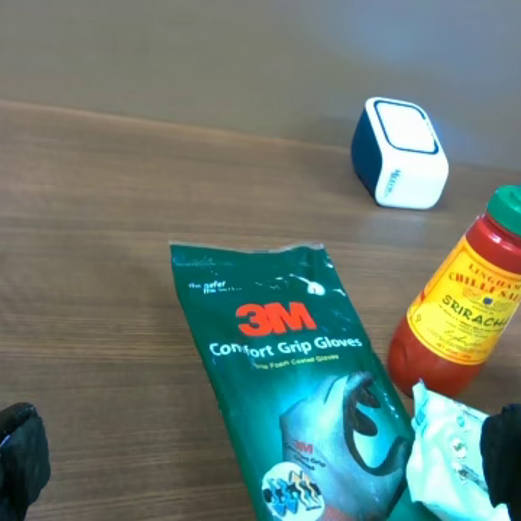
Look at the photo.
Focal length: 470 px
Q: Which one are the fingertips closer to: the packet at 310,405 or the bottle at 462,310?
[A] the packet [B] the bottle
A: [A]
